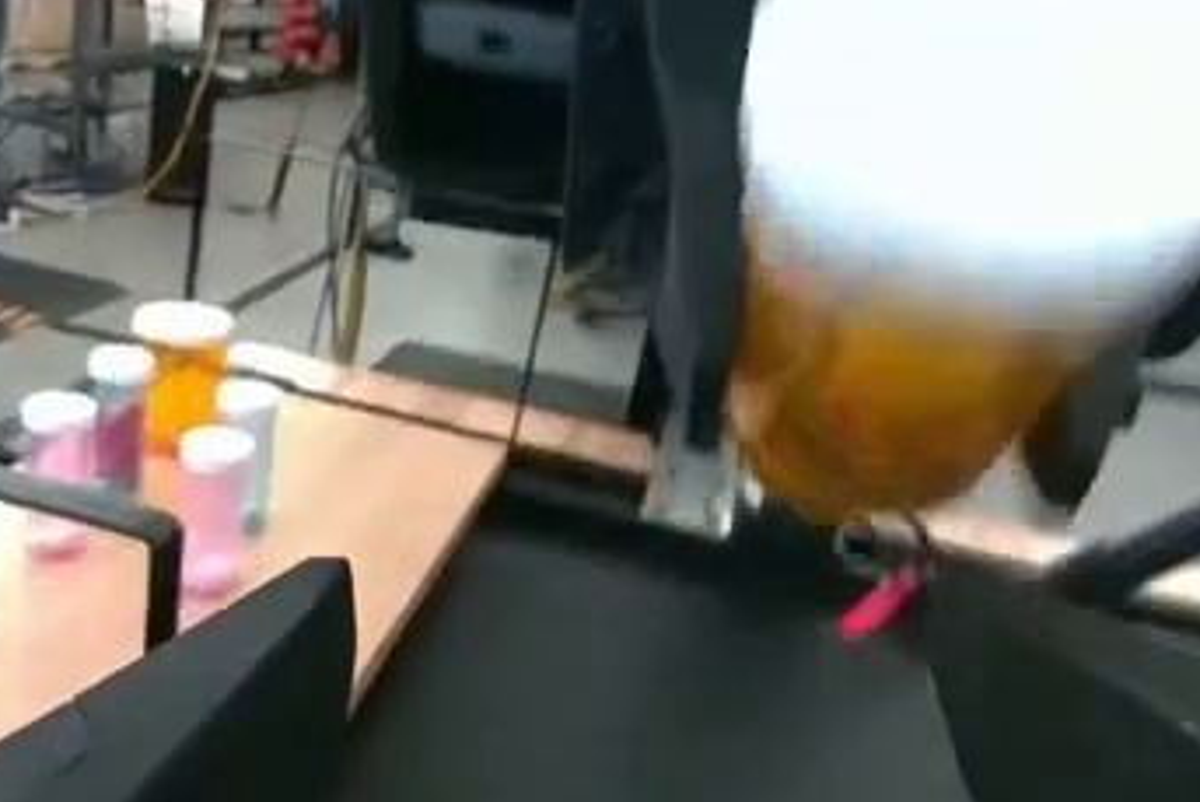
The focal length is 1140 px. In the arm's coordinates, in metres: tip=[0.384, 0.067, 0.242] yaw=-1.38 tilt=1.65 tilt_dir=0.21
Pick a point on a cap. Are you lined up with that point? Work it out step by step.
Cap: pixel (1009, 68)
Spot straight below the gripper: (649, 608)
Gap right in the image ≈ 0.021 m
Gap up in the image ≈ 0.001 m
Image right, in the arm's axes = (cos(yaw), sin(yaw)) = (cos(-1.38), sin(-1.38)) = (0.190, -0.982)
Image up, in the arm's axes = (-sin(yaw), cos(yaw)) = (0.982, 0.190)
Move = gap right × image right + gap up × image up = 0.021 × (0.190, -0.982) + 0.001 × (0.982, 0.190) = (0.005, -0.020) m
New position = tip + move = (0.384, 0.067) + (0.005, -0.020) = (0.389, 0.047) m
Length of the move = √(0.005² + (-0.020)²) = 0.021 m
Lined up (within 0.02 m)? 0.021 ≥ 0.02, so no
